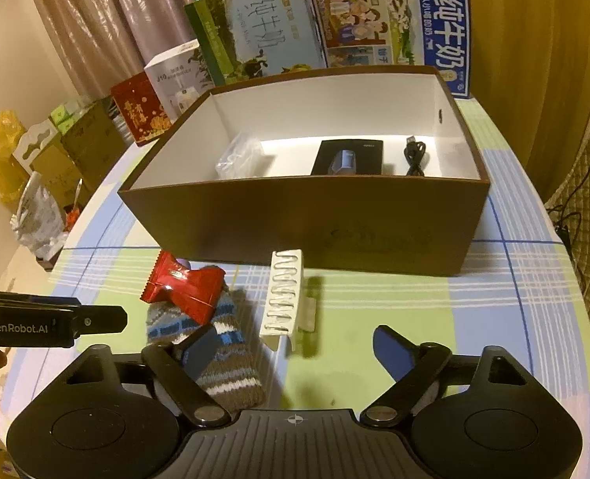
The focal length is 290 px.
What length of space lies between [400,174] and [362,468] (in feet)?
1.20

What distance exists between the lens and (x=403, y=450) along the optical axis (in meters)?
0.04

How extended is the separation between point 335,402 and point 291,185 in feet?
0.57

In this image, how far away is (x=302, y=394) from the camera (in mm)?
219

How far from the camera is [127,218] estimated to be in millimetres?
446

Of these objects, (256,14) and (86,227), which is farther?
(86,227)

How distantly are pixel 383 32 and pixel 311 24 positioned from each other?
0.13m

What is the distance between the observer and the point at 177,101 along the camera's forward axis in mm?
533

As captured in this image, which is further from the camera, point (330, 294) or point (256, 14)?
point (256, 14)

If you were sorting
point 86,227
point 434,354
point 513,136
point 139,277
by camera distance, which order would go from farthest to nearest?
point 513,136, point 86,227, point 139,277, point 434,354

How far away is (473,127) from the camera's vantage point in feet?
1.31

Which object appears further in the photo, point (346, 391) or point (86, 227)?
point (86, 227)

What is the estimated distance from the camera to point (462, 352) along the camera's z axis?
209mm

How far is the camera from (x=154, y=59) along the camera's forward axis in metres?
0.48

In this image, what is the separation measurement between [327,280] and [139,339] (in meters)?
0.22

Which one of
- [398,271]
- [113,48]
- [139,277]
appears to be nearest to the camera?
[398,271]

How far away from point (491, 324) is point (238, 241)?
0.26 meters

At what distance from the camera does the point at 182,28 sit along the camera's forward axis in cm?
112.2

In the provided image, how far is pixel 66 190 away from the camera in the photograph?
0.99m

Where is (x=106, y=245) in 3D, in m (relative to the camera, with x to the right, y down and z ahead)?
(-0.313, 0.005, 0.415)

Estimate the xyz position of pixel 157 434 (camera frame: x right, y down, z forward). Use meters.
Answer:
(-0.028, 0.038, 0.044)

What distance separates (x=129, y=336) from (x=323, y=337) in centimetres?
22.8

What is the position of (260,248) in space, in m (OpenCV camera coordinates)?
(-0.035, 0.009, 0.291)
